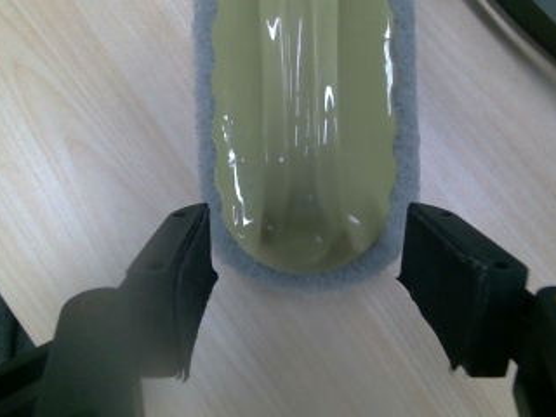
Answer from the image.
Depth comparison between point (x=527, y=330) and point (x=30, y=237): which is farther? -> point (x=30, y=237)
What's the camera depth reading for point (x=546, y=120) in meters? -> roughly 0.148 meters
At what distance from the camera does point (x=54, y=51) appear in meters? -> roughly 0.164 meters
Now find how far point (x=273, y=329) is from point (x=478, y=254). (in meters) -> roughly 0.109 meters
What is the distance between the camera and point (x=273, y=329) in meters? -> roughly 0.164 meters
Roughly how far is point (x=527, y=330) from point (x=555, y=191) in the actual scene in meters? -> roughly 0.108 meters
